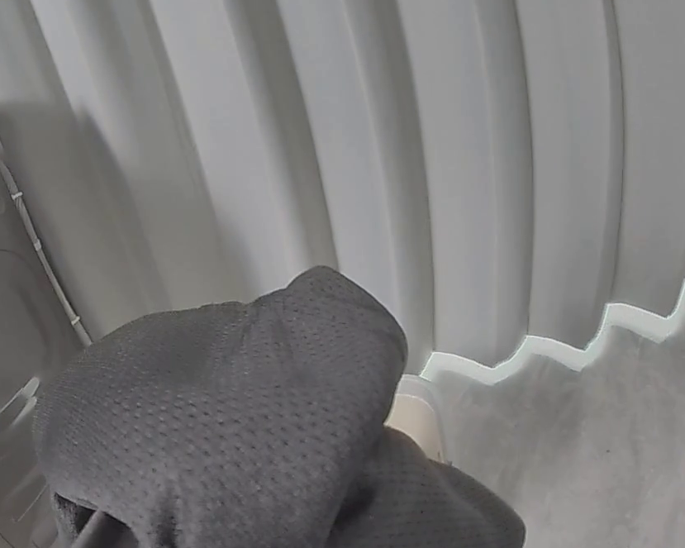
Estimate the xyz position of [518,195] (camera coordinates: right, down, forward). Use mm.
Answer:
(316, -131, 782)

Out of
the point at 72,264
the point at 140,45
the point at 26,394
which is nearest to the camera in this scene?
the point at 26,394

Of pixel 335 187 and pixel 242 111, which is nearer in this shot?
pixel 242 111

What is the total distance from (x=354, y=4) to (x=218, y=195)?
0.41 meters

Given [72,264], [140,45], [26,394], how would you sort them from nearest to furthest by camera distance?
[26,394], [140,45], [72,264]

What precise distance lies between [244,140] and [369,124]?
0.21 meters

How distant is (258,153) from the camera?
26.97 inches

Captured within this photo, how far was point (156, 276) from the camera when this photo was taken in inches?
29.73

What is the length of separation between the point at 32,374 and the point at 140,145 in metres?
0.42

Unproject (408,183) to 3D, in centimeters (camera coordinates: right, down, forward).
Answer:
(11.6, -15.1, 75.4)

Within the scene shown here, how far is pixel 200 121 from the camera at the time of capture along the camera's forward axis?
0.70 meters

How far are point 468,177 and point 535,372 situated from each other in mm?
464

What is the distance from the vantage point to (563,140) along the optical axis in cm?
76.7

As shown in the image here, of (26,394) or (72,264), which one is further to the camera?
(72,264)

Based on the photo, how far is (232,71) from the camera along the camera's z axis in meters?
0.61

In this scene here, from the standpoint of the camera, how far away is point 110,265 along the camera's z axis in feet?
2.56

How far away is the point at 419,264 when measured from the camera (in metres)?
0.84

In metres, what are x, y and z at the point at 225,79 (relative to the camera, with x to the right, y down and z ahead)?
(-0.171, -0.311, 0.630)

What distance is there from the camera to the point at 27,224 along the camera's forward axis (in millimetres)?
558

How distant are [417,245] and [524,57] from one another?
14.77 inches

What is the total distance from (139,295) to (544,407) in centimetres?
86.4

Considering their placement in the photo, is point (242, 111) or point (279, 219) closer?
point (242, 111)

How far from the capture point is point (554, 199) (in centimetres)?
82.4
